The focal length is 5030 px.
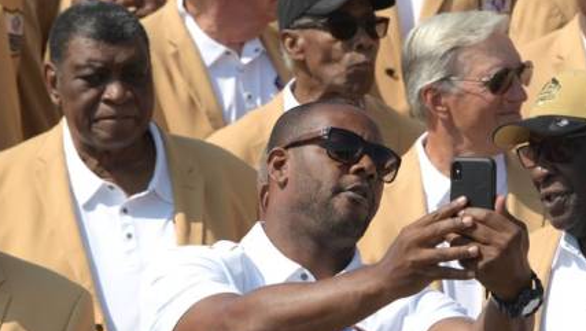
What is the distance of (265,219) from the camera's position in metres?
13.2

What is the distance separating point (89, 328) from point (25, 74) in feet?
18.7

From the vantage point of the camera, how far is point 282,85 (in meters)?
19.3

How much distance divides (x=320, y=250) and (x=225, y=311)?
3.17 feet

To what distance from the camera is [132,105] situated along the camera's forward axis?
16882 mm

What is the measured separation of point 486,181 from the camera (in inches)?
442

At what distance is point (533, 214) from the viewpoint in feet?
54.4

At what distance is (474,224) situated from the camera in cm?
1111

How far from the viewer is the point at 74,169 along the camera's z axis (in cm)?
1702

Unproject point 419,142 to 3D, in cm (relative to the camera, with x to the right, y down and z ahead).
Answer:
(43, -8, 1693)

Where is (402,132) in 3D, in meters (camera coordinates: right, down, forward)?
(0.39, -0.12, 17.97)

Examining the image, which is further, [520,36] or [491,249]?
[520,36]

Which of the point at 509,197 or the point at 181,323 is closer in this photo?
the point at 181,323

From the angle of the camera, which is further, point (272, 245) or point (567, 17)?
point (567, 17)

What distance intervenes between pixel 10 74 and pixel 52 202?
9.68 feet

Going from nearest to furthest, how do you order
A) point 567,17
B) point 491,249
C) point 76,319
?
point 491,249
point 76,319
point 567,17

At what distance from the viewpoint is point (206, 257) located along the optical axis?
1275 cm

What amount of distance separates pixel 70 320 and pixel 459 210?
430 centimetres

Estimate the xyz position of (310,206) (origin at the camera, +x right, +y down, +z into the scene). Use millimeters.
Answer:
(46, 106, 12938)

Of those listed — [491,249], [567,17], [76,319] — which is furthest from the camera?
[567,17]

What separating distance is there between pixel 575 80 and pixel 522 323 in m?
3.13

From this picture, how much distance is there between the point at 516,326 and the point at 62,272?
5.03 metres

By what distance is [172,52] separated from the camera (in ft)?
63.1
